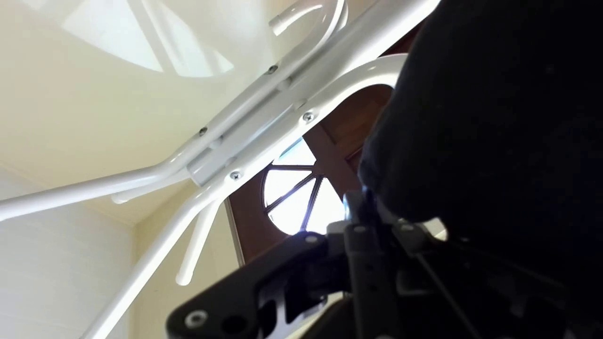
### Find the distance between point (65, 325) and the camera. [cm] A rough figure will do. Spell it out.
One hundred thirty-seven centimetres.

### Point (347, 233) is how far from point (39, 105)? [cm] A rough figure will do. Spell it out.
One hundred seventy-three centimetres.

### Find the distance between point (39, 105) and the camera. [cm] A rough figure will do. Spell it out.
One hundred forty-two centimetres.

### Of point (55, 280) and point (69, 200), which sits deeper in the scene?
Point (55, 280).

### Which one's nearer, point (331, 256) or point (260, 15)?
Point (331, 256).

